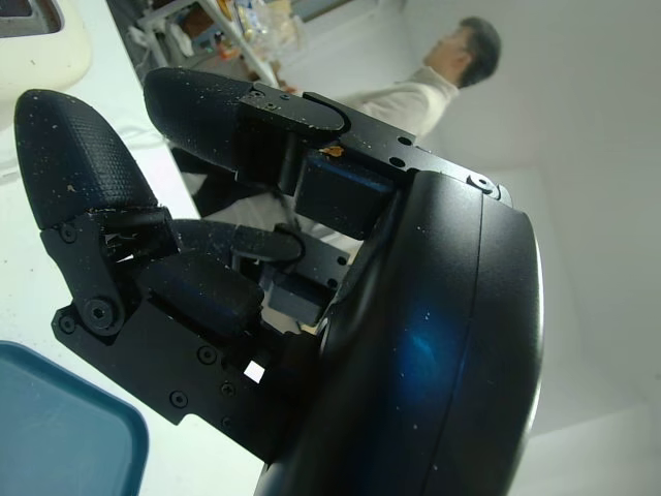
Prompt: What distance is the light shirt near column 434, row 87 from the camera at?
Response: Approximately 112.5 cm.

Prompt: What's the distance to the point at column 428, row 117 from the camera position?
Response: I'd estimate 111.6 cm.

Prompt: Could you work out the distance between the point at column 257, row 248 and the point at column 418, row 106?
Response: Best guess: 115.5 cm.

Prompt: What is the direct line distance between the point at column 292, row 285 and the point at column 446, row 150?
Response: Somewhere around 334.2 cm.

Prompt: how far apart the point at column 471, row 66 and the light shirt near column 434, row 87
Response: Estimated: 14.3 cm.

